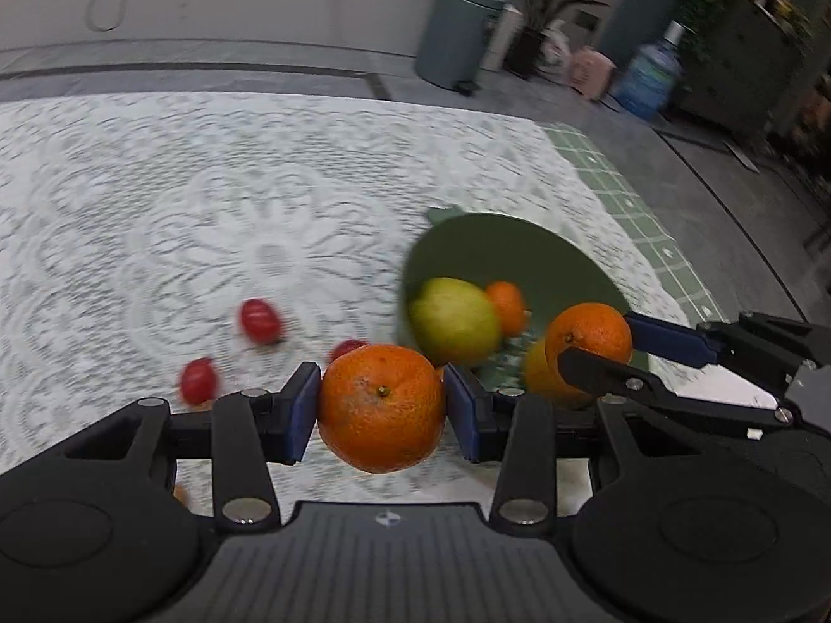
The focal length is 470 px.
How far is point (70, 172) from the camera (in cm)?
37.8
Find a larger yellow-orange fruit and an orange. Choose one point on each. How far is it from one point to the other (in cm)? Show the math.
Larger yellow-orange fruit: at (382, 393), depth ≈ 13.3 cm
Orange: at (505, 296), depth ≈ 36.1 cm
Difference in the image plane ≈ 9.5 cm
Depth difference = 36.1 - 13.3 = 22.8 cm
Distance = sqrt(difference in the image plane^2 + depth difference^2) = sqrt(9.5^2 + 22.8^2) = 24.7 cm
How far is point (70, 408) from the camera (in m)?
0.247
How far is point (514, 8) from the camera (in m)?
1.721
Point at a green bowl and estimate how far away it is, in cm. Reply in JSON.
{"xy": [480, 248], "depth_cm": 36.9}
